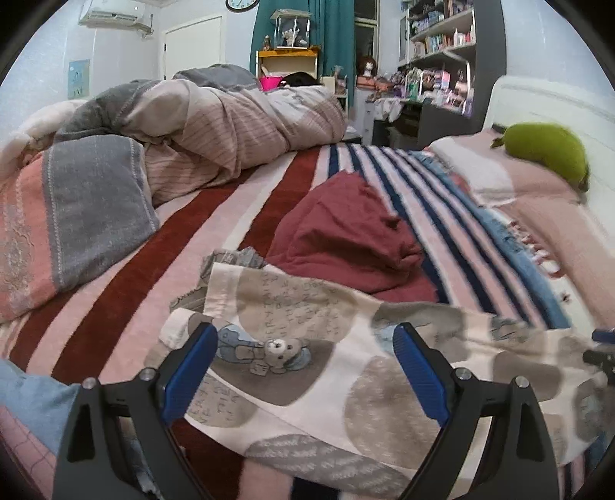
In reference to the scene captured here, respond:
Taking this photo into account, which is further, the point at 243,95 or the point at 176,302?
the point at 243,95

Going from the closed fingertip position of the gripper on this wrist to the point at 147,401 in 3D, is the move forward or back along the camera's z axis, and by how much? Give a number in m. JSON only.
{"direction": "back", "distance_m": 0.079}

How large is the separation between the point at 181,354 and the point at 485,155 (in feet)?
3.08

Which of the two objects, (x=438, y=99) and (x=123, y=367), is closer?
(x=123, y=367)

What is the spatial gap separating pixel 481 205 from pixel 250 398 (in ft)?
2.20

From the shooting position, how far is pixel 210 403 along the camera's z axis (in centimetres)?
13.9

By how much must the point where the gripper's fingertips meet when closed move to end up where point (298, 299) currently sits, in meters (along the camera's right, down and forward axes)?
(-0.006, 0.002, 0.083)

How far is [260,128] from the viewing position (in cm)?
49.7

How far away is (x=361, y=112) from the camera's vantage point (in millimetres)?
2285

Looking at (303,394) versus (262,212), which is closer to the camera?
(303,394)

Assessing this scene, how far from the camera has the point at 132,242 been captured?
0.921 feet

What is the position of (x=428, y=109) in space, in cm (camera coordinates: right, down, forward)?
(66.1, -79.8, 94.7)

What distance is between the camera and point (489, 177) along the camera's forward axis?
50.1 centimetres

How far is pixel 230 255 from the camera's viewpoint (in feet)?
0.72

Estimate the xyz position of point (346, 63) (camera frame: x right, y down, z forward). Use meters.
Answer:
(0.445, -2.084, 1.844)

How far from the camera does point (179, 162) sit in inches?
16.04

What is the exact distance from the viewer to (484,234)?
0.38m

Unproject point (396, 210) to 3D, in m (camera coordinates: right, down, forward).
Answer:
(0.177, -0.093, 0.430)

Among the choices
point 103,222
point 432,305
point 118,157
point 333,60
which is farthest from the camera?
point 333,60

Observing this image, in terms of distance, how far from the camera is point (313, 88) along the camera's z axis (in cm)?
71.1

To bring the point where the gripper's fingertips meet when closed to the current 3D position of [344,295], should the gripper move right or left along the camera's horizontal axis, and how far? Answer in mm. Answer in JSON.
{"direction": "right", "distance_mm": 36}

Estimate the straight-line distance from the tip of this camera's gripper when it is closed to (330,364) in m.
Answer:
0.05

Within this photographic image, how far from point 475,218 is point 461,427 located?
544 mm

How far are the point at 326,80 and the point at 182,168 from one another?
2285mm

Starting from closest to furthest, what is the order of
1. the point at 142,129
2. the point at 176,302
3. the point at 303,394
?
the point at 303,394, the point at 176,302, the point at 142,129

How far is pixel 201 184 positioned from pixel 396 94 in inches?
95.25

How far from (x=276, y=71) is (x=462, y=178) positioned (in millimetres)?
2360
